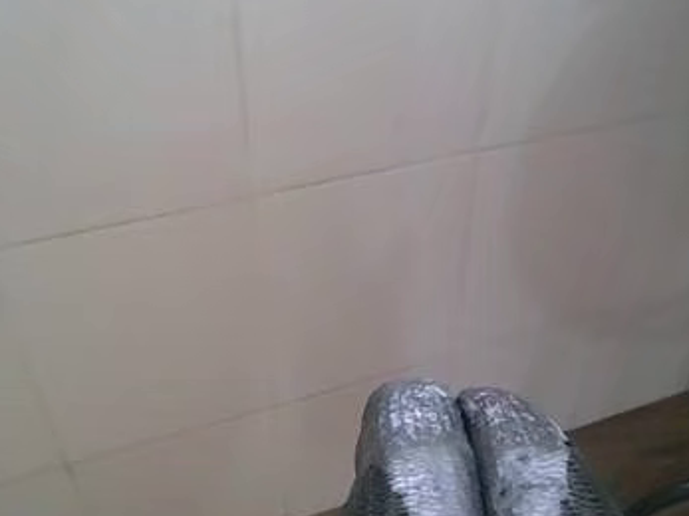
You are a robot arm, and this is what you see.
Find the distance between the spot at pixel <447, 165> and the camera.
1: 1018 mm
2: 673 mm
2
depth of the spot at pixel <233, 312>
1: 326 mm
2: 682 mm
2
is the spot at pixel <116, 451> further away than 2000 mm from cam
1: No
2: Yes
1
